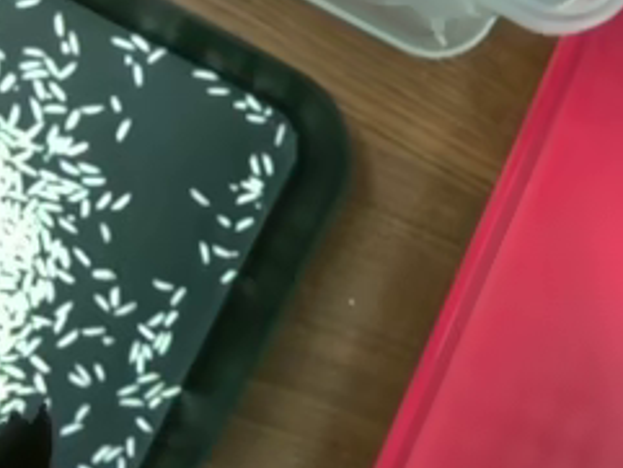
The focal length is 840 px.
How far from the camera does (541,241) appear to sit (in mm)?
285

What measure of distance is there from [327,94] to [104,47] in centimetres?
6.7

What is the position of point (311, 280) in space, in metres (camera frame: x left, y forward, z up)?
(-0.001, 0.279, -0.015)

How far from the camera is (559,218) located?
28.5 centimetres

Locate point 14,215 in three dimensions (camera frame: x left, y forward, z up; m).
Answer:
(0.084, 0.262, 0.006)

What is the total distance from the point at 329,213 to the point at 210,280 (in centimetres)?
4.2

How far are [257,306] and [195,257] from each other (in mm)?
25

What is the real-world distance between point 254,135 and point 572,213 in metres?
0.112

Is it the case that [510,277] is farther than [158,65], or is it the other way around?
[510,277]

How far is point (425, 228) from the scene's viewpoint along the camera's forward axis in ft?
0.926

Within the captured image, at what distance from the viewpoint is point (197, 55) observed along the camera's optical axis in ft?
0.859

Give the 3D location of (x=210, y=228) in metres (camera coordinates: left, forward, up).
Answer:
(0.030, 0.271, 0.002)

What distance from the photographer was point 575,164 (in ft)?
0.928

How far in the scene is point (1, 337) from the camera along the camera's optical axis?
267 mm

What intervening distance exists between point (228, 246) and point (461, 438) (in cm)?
10.4

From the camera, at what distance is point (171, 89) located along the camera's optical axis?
26.3cm

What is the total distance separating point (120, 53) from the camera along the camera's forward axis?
0.850 ft

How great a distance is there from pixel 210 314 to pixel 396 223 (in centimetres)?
6.6

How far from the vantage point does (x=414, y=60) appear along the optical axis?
27.3 centimetres
